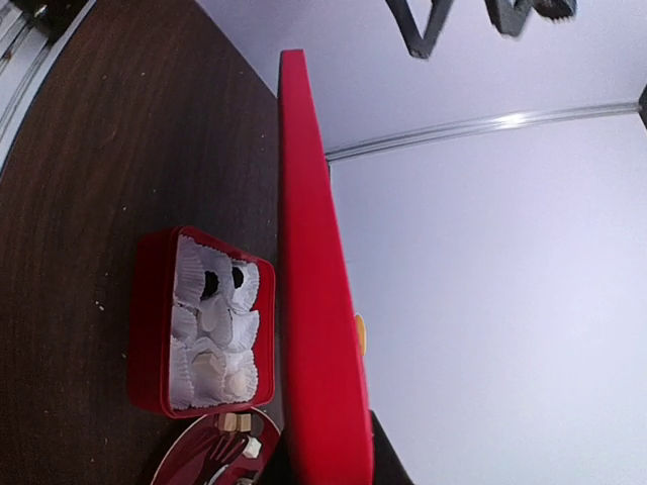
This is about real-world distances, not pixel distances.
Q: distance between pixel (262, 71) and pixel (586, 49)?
0.731 m
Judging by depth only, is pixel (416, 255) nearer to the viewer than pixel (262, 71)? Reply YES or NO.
NO
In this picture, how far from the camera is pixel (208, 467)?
0.312 m
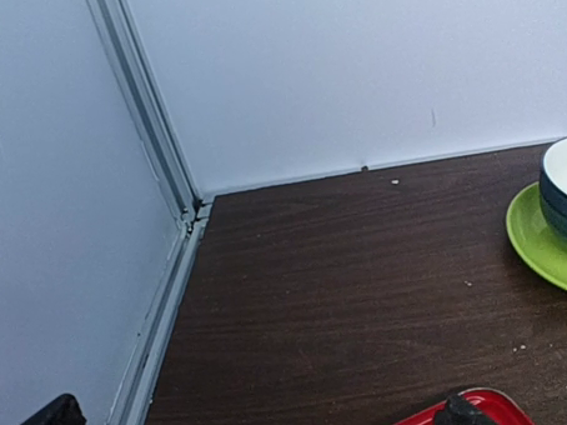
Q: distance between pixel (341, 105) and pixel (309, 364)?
0.287 m
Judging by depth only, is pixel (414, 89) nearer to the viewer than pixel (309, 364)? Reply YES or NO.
NO
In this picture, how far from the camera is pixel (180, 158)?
0.487 m
